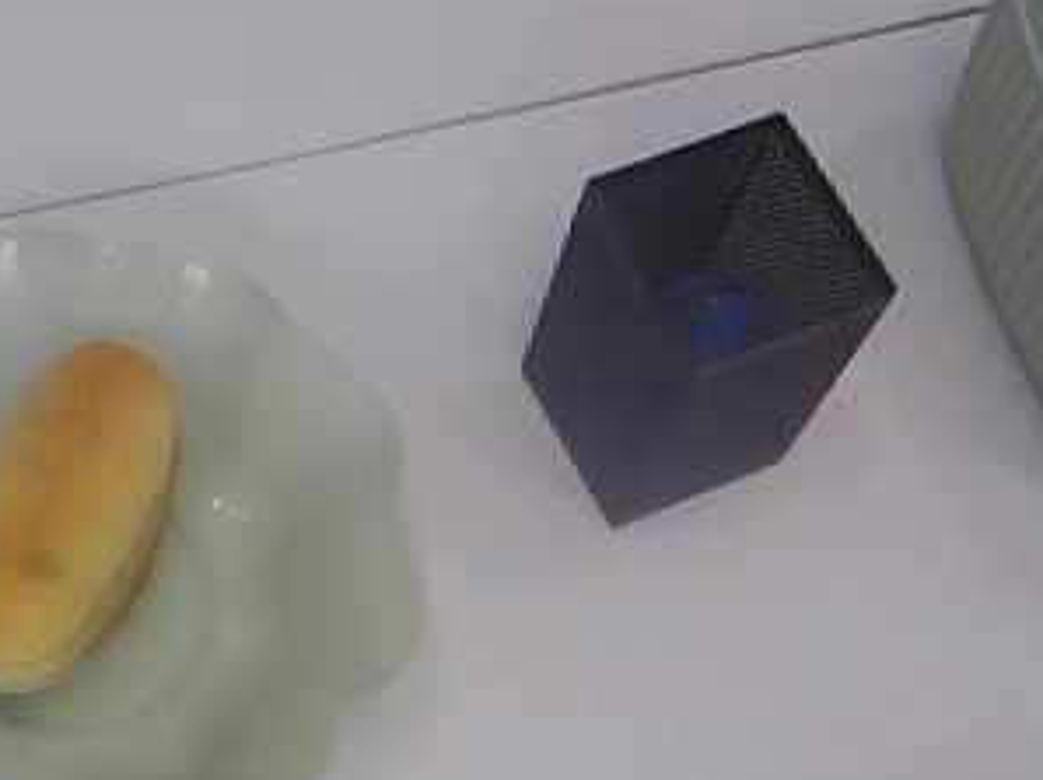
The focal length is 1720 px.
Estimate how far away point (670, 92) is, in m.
0.67
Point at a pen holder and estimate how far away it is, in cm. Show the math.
Location: (715, 295)
Endpoints: (539, 403), (852, 224)
Span in the image = sqrt((852 - 539)^2 + (403 - 224)^2) = 361 px
Real span: about 12.3 cm
Distance from the camera = focal length * real span / span in the image = 1720 * 12.3 / 361 = 58.6 cm
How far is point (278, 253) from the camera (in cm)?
62.5
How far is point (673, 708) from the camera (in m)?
0.57
